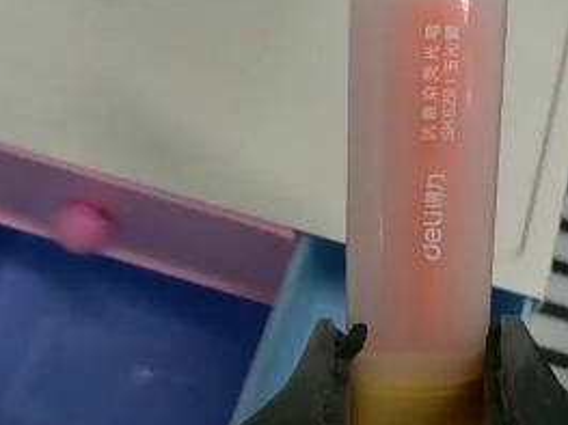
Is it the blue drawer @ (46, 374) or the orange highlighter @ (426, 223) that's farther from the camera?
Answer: the blue drawer
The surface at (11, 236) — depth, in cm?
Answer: 41.5 centimetres
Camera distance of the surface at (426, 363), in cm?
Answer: 12.5 centimetres
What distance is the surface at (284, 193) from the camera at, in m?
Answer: 0.264 metres
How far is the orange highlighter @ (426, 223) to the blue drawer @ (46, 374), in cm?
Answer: 31.0 centimetres
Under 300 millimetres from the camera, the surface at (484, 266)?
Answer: yep
